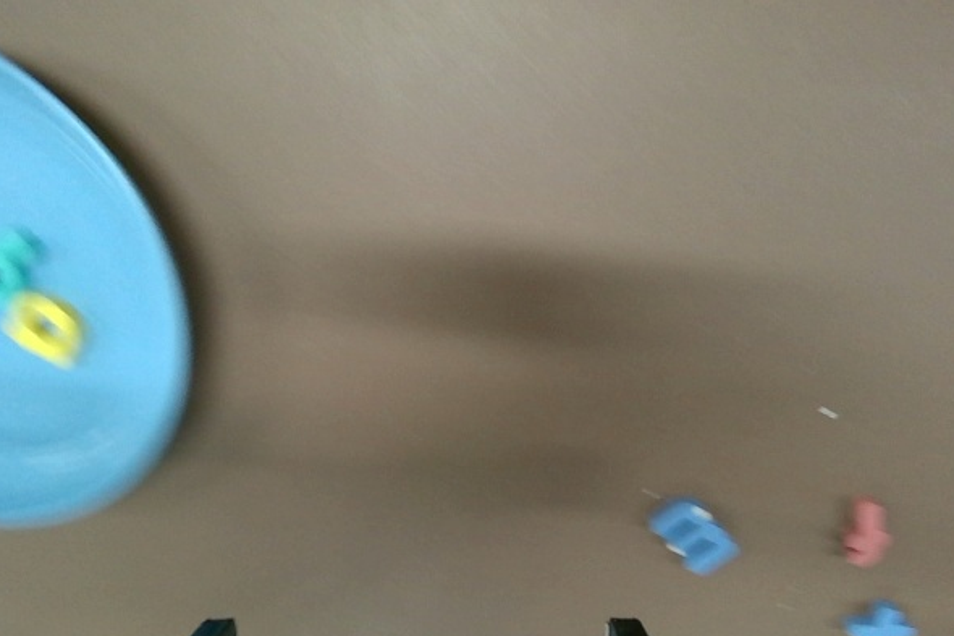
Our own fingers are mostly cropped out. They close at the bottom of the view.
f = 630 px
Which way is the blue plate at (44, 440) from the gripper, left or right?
With the gripper as reference, the blue plate sits to the left.
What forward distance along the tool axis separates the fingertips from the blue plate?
Looking down the gripper's axis, the fingertips are behind the blue plate by 11.6 centimeters.
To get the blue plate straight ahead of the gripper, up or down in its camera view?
Per the wrist feed, pointing the jaws at the blue plate needs a move up.
